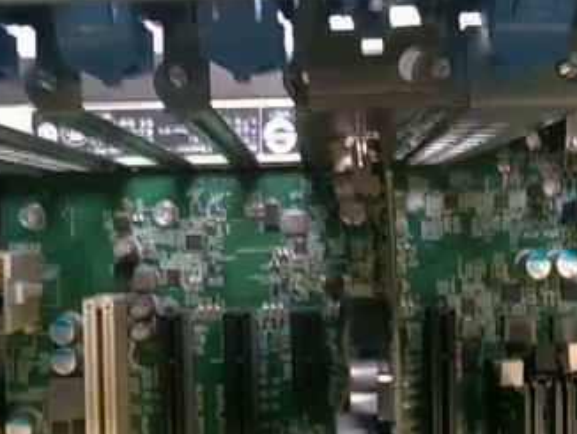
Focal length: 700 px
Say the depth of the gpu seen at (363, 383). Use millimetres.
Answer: 151
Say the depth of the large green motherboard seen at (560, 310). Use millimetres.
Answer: 216
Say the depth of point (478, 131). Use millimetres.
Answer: 135
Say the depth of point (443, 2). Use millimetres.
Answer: 103
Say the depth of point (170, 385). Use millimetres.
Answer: 212
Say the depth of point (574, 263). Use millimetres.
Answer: 207
